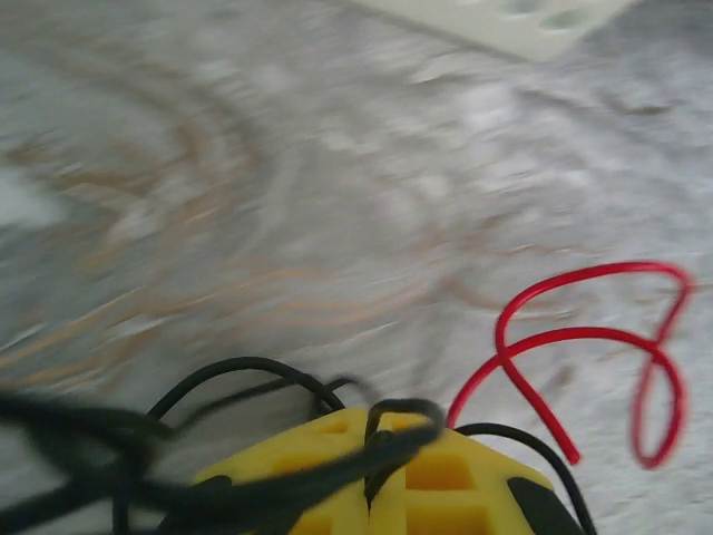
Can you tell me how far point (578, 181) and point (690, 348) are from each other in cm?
7.5

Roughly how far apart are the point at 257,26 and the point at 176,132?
1.46 inches

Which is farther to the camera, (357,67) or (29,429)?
(357,67)

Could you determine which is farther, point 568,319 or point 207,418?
point 568,319

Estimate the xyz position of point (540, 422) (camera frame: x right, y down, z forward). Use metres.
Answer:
(0.052, 0.045, 0.127)

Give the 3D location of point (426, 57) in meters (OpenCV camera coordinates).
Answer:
(0.020, -0.064, 0.132)

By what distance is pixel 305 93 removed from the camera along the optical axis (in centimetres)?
11.5

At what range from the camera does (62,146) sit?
0.298 feet

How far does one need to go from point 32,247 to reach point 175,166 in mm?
33

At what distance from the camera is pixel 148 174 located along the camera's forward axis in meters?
0.097

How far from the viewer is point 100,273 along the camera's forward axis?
90 mm

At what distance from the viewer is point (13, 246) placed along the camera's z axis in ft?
0.278

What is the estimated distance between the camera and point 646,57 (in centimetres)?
17.7

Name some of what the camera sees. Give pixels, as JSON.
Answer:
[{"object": "black cable", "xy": [323, 474]}]

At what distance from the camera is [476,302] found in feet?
0.410

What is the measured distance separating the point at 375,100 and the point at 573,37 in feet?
0.212

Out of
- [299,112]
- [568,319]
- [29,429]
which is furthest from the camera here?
[568,319]

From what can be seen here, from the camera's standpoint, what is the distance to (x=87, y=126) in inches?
3.67
